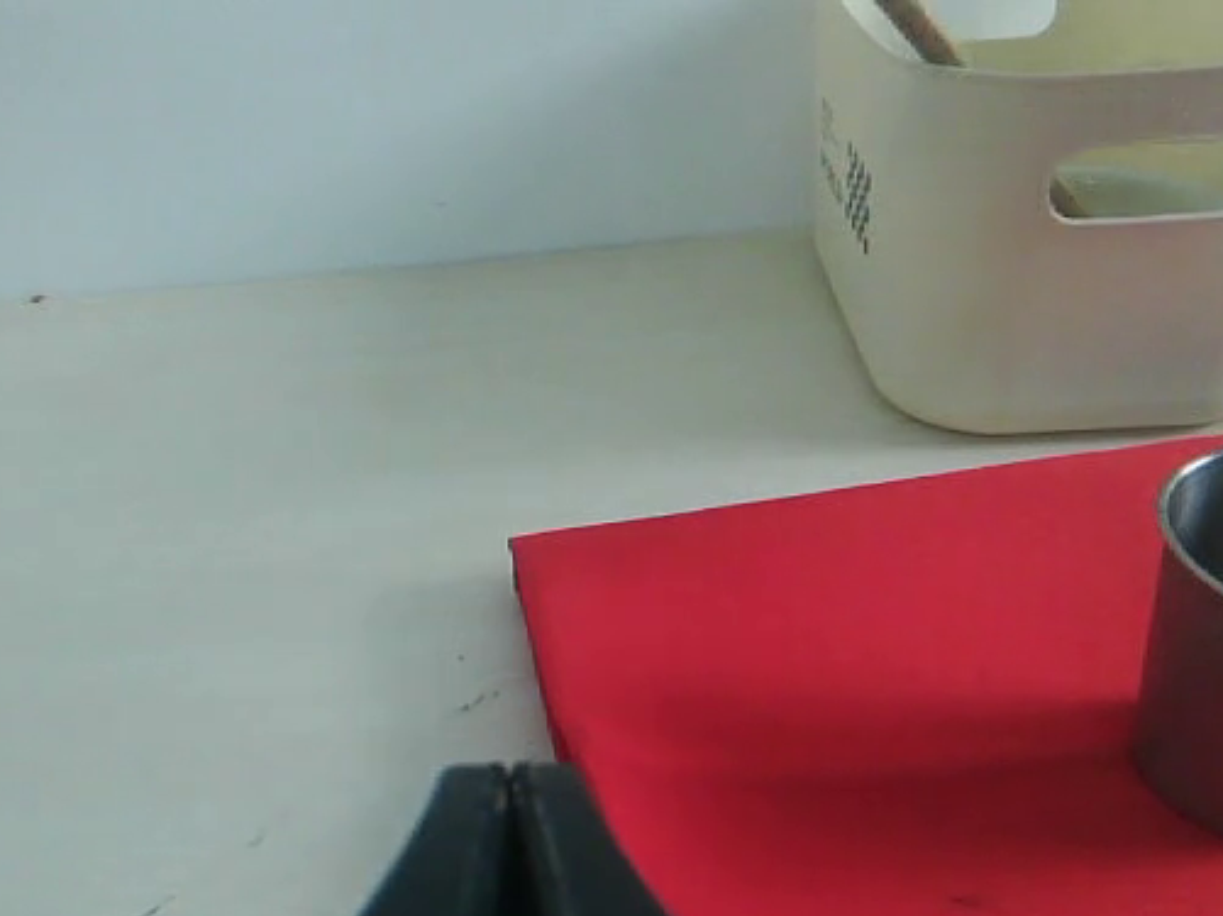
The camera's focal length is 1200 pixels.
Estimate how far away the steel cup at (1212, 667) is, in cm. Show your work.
Actual size ≈ 9.3 cm
Endpoints: (1212, 455), (1212, 829)
Size in pixels = 829 - 455 = 374 px
Distance from the camera = focal length × actual size / size in pixels = 1200 × 9.3 / 374 = 29.8 cm
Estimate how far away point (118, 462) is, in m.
0.521
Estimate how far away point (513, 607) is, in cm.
41.5
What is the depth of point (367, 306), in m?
0.632
